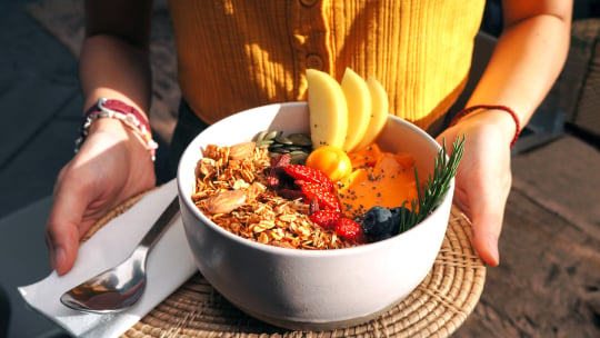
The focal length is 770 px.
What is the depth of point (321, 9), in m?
0.55
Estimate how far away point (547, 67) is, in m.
0.61
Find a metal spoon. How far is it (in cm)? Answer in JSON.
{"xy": [120, 276], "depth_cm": 47.3}
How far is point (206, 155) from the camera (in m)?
0.51
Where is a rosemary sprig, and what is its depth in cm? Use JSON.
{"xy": [433, 186], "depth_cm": 44.8}
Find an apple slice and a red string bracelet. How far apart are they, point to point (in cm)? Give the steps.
Apple slice: at (356, 108), depth ≈ 53.4 cm
Red string bracelet: at (490, 107), depth ≈ 57.4 cm
Offset in the image plane ≈ 10.3 cm
Depth offset = 57.4 − 53.4 = 4.0 cm
Distance = √(offset in the image plane² + depth offset²) = √(10.3² + 4.0²) = 11.0 cm
